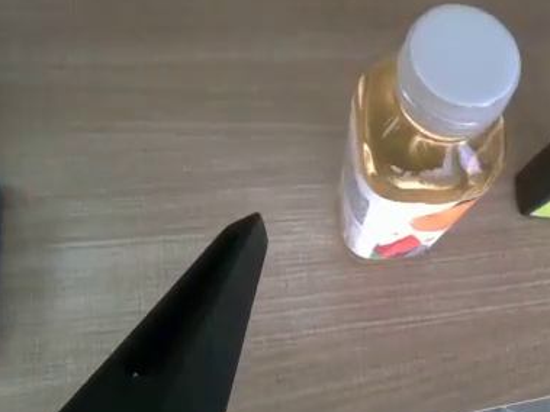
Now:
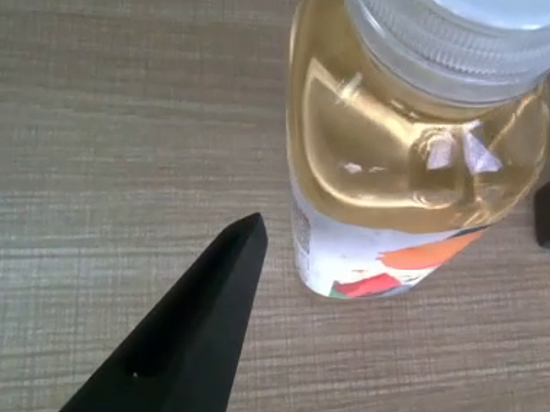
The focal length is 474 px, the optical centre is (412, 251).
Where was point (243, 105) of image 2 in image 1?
[293, 122]
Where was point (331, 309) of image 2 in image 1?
[369, 268]
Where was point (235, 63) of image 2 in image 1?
[284, 90]
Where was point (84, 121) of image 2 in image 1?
[182, 142]
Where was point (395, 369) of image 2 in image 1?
[418, 309]
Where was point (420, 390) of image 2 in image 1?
[437, 324]
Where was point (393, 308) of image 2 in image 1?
[414, 265]
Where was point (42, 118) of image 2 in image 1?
[153, 142]
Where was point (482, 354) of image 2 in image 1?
[481, 296]
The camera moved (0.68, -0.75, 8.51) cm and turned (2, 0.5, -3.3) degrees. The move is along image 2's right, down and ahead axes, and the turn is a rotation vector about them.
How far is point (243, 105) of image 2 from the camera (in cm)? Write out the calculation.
Same point in image 1: (293, 122)
Lens distortion: small
With the camera's turn undone = (293, 122) rotated by (-2, -0.5, 3.3) degrees = (297, 133)
Parallax in x = 297 − 243 = 54 px
Pixels from centre = 297 − 412 = -115 px
Depth = (focal length × move right − pixels from centre × move ahead) ÷ parallax = (474 × 0.68 − (-115) × 8.51) ÷ 54 = (322.32 − (-978.65)) ÷ 54 = 1300.97 ÷ 54 = 24.1 cm
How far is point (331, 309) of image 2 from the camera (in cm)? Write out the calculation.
Same point in image 1: (369, 268)
Lens distortion: small
With the camera's turn undone = (369, 268) rotated by (-2, -0.5, 3.3) degrees = (363, 282)
Parallax in x = 363 − 331 = 32 px
Pixels from centre = 363 − 412 = -49 px
Depth = (focal length × move right − pixels from centre × move ahead) ÷ parallax = (474 × 0.68 − (-49) × 8.51) ÷ 32 = (322.32 − (-416.99)) ÷ 32 = 739.31 ÷ 32 = 23.1 cm
